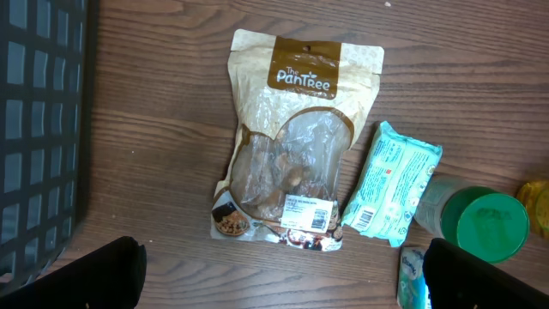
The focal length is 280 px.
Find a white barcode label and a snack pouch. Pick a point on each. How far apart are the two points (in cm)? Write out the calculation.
White barcode label: pixel (307, 211), depth ≈ 28.4 cm
Snack pouch: pixel (305, 82), depth ≈ 27.5 cm
Gap in the image plane ≈ 12.9 cm
Depth gap = 28.4 − 27.5 = 0.9 cm
Total distance = √(gap in the image plane² + depth gap²) = √(12.9² + 0.9²) = 12.9 cm
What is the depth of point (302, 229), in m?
0.293
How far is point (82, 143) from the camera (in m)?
0.280
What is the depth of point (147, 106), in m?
0.301
